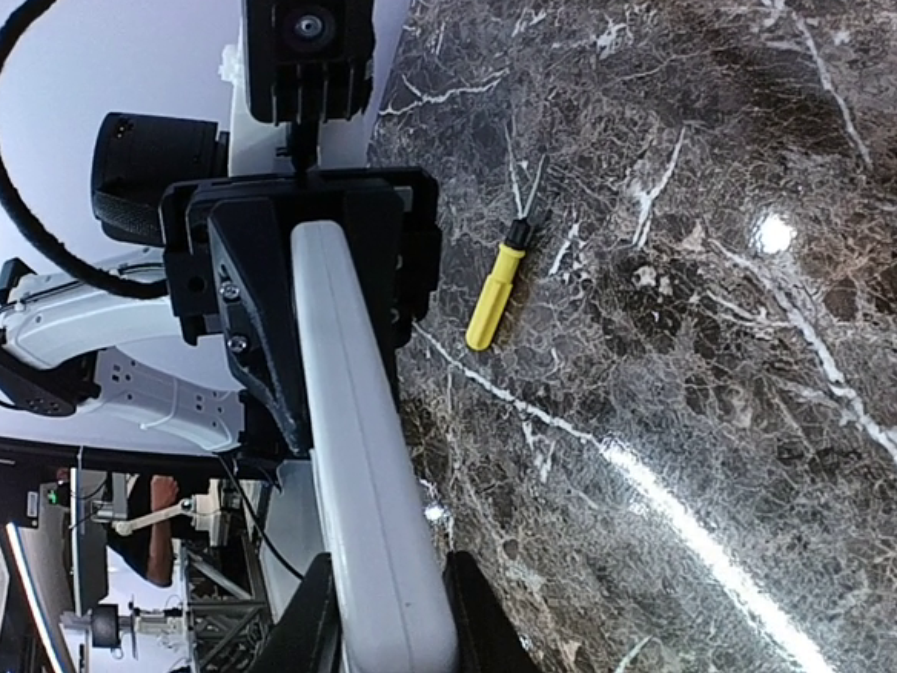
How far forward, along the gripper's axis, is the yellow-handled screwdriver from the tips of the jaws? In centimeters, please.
26.9 cm
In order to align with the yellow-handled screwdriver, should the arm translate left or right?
right
